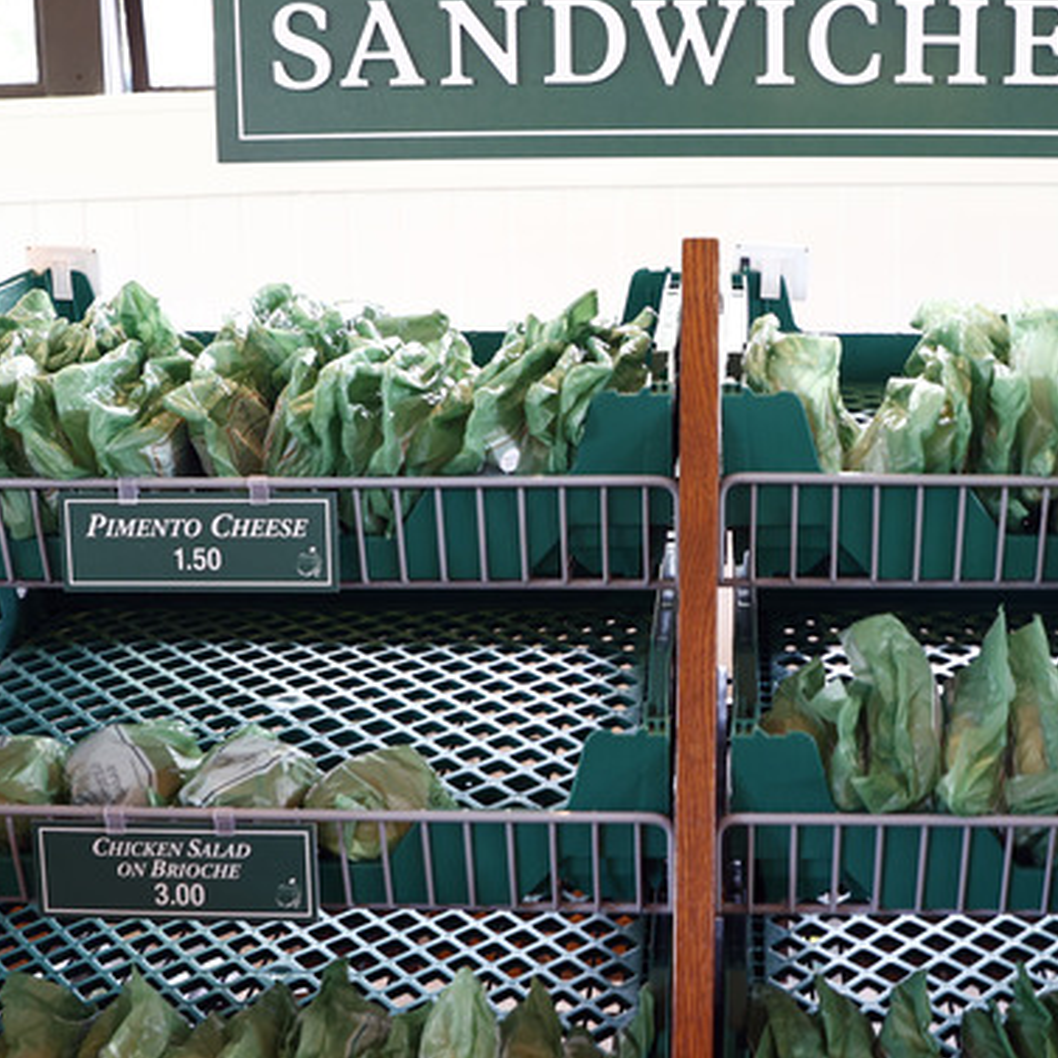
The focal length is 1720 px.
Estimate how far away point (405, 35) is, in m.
1.205
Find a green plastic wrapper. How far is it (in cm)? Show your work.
Pixel: (978, 728)
Endpoints: (963, 815), (994, 613)
Apparent span = √((994 − 963)² + (815 − 613)²) = 204 px
Actual span ≈ 12.9 cm
Distance = focal length × actual span ÷ apparent span = 1720 × 12.9 ÷ 204 = 108.8 cm
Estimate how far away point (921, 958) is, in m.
1.344
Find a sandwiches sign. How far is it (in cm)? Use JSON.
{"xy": [708, 49], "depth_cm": 120.4}
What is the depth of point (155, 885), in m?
1.117
